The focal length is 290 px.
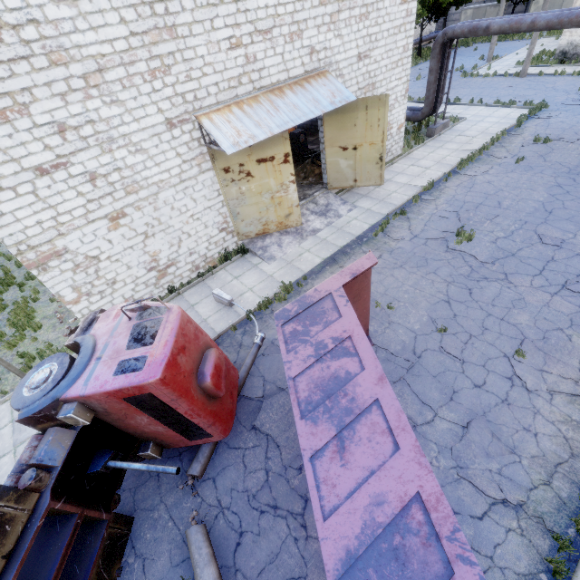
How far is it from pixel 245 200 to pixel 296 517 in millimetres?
10179

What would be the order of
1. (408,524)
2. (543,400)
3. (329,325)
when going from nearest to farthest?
(408,524), (329,325), (543,400)

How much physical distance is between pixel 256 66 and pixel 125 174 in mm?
5773

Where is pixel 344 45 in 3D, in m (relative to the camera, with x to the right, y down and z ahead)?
(2.23, -9.94, 11.80)

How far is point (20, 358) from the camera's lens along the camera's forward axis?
10.2m

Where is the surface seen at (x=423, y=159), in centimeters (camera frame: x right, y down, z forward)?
(766, -750, 1661)

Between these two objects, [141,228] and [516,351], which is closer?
[516,351]

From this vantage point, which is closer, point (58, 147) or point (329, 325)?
point (329, 325)

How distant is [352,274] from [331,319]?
1259mm

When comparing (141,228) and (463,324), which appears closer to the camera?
(463,324)

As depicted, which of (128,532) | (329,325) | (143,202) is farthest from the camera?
(143,202)

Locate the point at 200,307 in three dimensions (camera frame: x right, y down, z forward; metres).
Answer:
(-3.29, 0.65, 10.70)

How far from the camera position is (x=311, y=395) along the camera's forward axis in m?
4.32

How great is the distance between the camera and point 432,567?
2.86 metres

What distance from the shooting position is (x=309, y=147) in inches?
784

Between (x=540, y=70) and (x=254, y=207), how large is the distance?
31.6 meters

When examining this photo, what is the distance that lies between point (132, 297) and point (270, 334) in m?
5.54

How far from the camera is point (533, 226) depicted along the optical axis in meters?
11.0

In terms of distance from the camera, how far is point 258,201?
38.6 ft

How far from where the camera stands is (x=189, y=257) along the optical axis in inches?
455

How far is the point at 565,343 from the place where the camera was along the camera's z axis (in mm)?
7410

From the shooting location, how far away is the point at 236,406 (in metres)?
7.04

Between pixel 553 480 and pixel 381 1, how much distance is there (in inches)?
665
